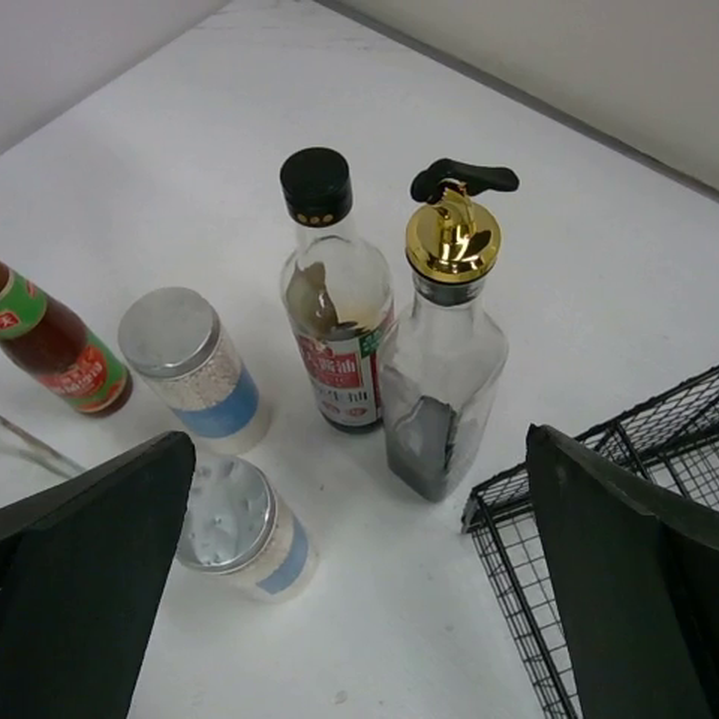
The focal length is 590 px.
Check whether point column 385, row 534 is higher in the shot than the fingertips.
No.
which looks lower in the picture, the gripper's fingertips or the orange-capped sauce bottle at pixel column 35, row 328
The gripper's fingertips.
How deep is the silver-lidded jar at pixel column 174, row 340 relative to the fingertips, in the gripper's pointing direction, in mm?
Roughly 149 mm.
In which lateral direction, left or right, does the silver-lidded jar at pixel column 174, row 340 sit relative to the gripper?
Left.
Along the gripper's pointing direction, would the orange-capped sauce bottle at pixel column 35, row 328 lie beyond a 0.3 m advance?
No.
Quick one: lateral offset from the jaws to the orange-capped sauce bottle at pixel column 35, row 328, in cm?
21.4 cm to the left.
